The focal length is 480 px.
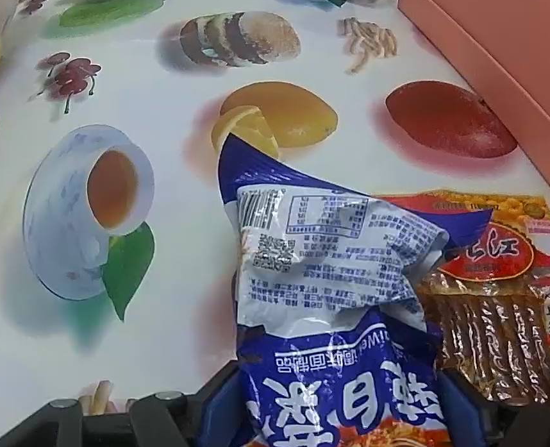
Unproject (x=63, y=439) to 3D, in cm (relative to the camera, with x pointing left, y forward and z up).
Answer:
(4.2, 7.8, -3.9)

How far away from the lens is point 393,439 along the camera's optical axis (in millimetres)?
119

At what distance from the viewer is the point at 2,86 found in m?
0.296

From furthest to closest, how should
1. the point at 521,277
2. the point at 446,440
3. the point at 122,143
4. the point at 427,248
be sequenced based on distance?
the point at 122,143 → the point at 521,277 → the point at 427,248 → the point at 446,440

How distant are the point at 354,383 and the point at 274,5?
1.125 feet

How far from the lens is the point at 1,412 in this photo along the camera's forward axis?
0.481 ft

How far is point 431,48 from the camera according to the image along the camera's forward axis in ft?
1.154

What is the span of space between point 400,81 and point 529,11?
0.101 meters

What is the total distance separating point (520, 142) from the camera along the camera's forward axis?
10.57 inches

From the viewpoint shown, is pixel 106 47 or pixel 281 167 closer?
pixel 281 167

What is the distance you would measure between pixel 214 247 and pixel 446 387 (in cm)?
11.5

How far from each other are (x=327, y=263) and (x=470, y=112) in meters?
0.205

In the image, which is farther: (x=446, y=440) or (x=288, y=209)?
(x=288, y=209)

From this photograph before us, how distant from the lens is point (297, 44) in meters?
0.332

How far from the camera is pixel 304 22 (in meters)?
0.360

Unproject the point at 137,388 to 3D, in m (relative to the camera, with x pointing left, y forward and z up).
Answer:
(0.050, 0.158, -0.057)

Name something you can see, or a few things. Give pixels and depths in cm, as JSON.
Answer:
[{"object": "blue snack bag", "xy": [329, 312], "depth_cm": 13.8}, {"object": "printed tabletop", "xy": [24, 325], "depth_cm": 17.4}]

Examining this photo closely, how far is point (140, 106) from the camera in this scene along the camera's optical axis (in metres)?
0.274
